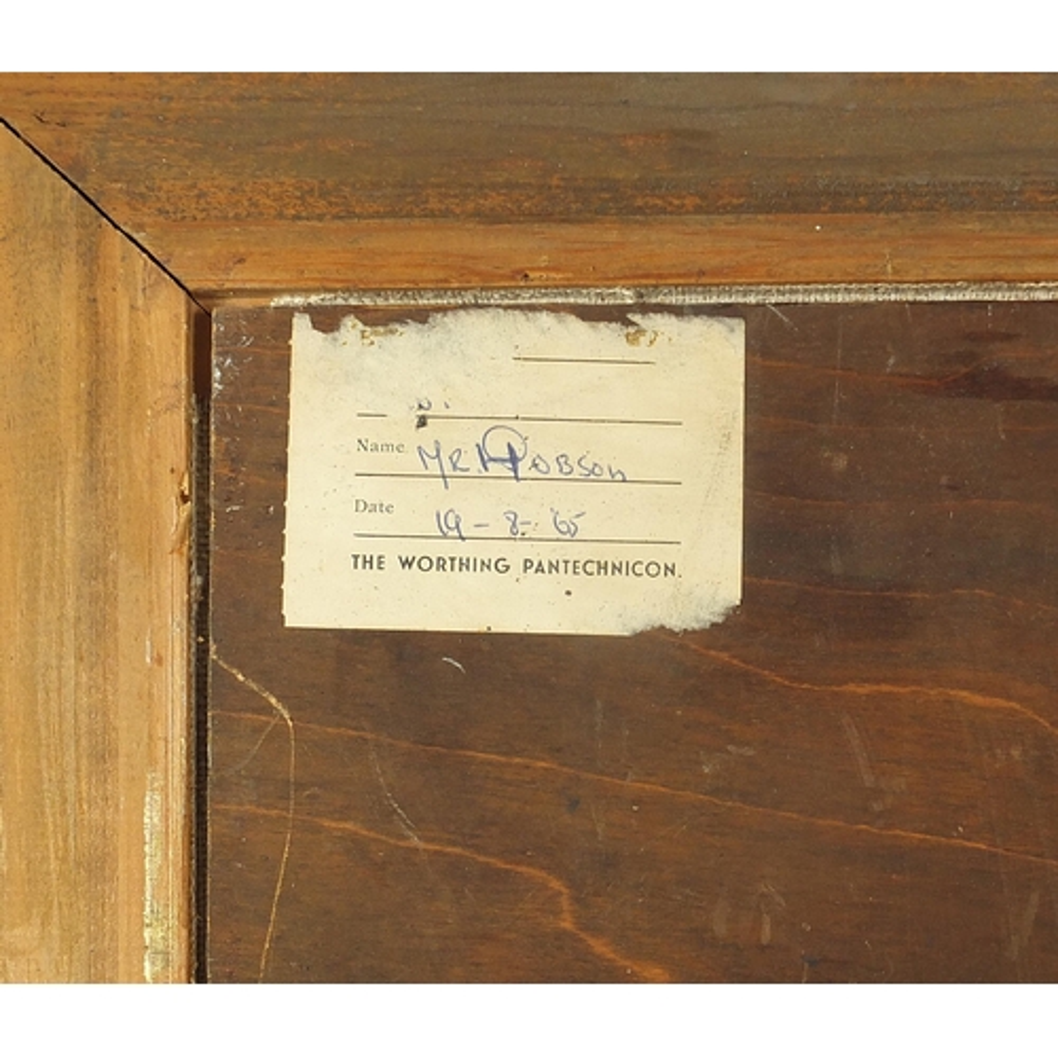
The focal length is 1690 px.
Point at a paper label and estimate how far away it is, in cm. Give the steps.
Position in the image: (517, 475)
Opposite edges: (288, 483), (741, 466)
Apparent span = sqrt((741 - 288)**2 + (483 - 466)**2) = 453 px
Actual span ~ 8.0 cm
Distance = focal length * actual span / apparent span = 1690 * 8.0 / 453 = 29.8 cm
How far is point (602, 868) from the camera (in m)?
0.30
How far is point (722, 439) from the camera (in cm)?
29.7
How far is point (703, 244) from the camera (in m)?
0.30
